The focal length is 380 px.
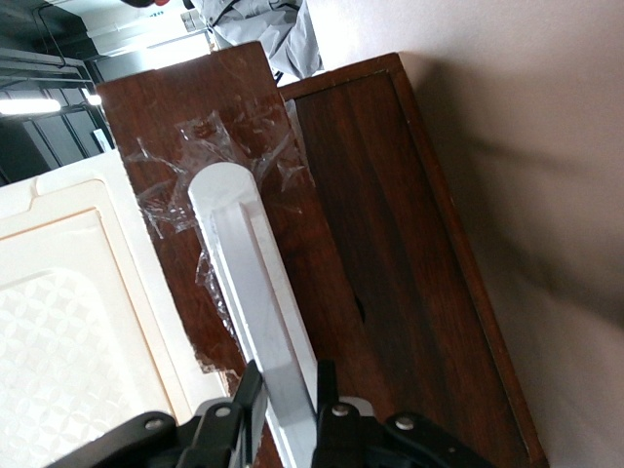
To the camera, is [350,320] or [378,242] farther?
[378,242]

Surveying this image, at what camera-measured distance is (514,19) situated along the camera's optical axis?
169 mm

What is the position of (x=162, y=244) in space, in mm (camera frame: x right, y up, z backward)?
(-70, -2, -173)

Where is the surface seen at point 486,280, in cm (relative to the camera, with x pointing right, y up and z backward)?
(13.0, -3.1, -28.5)

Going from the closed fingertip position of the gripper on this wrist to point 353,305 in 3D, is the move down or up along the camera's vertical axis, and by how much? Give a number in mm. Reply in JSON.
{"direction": "up", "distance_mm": 21}

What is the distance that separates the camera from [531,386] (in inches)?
10.94

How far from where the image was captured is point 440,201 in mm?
287

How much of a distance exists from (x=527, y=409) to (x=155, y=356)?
288mm

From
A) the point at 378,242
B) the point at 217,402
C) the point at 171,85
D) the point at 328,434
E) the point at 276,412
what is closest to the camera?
the point at 328,434

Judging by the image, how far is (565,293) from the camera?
0.670 feet

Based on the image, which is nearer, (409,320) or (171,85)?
(171,85)

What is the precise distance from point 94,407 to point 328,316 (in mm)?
206

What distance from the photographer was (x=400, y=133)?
0.28 meters

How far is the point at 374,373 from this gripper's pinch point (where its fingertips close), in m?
0.05

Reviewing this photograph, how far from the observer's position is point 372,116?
283 mm

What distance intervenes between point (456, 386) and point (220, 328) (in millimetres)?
203

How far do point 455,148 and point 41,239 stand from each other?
0.30 meters

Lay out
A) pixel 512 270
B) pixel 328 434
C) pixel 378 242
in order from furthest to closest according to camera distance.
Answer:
1. pixel 378 242
2. pixel 512 270
3. pixel 328 434

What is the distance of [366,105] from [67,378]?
29.5cm

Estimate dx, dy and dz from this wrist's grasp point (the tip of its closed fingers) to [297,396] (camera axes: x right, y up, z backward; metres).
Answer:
(0.006, -0.008, 0.019)

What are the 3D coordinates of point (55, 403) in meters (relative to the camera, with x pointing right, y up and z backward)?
(-0.186, -0.117, -0.270)

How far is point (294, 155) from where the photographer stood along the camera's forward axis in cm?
17.7

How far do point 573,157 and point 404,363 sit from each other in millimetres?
181

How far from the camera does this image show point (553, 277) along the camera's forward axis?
20.9 centimetres

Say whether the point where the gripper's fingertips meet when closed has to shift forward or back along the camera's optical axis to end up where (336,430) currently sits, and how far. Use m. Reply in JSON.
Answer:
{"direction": "back", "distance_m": 0.058}

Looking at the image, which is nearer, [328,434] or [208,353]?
[328,434]

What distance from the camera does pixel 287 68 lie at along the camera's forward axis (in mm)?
1070
